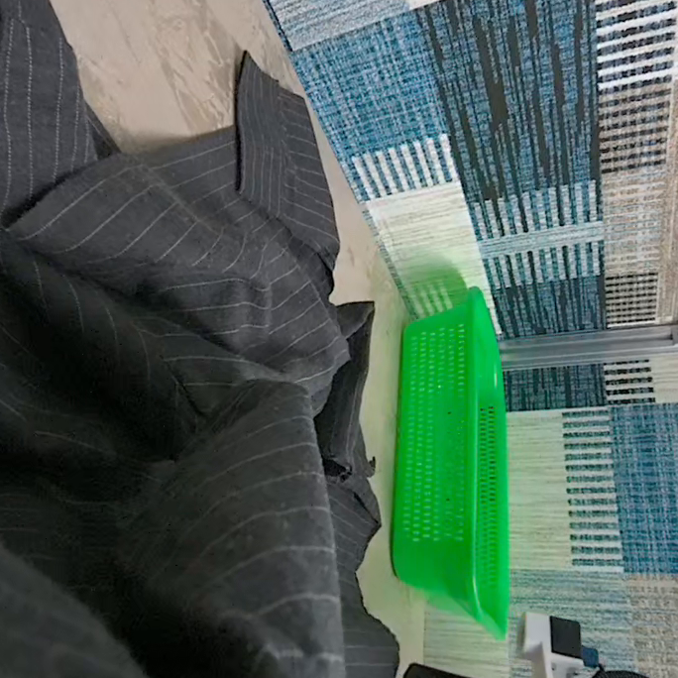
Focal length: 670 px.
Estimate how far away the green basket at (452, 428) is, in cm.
73.1
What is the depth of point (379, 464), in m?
0.732
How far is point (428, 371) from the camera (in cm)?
80.8
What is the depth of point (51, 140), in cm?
26.9
